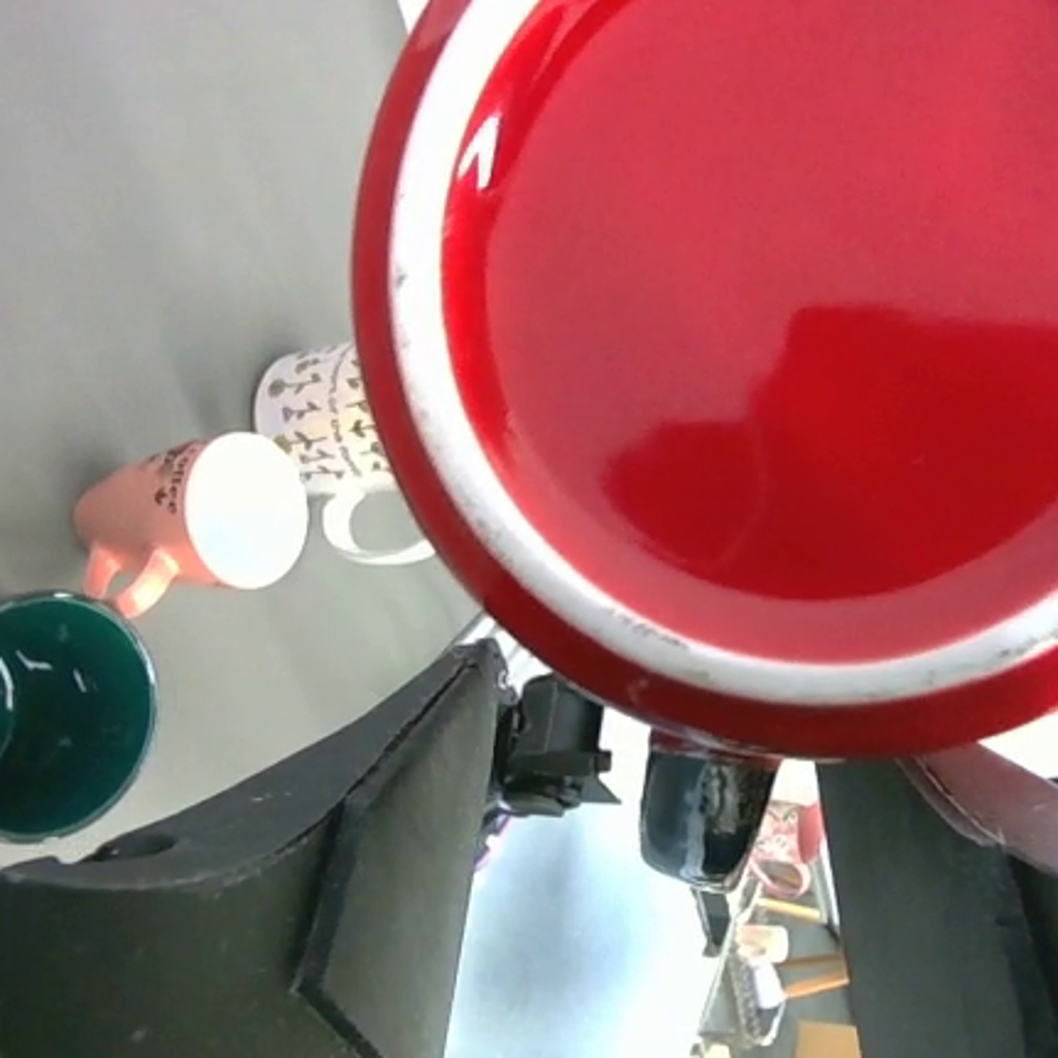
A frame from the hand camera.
[request] ok so the red mug at <853, 320> and the green mug at <1, 718>, which one is further away from the camera in this shot
[reply] green mug
[request] From the red mug at <853, 320>, how far is the green mug at <1, 718>? Use cm. Just the number.
[reply] 42.3
[request] What's the grasp width for the pink mug at <207, 514>? Use cm. Just the number.
[reply] 5.9
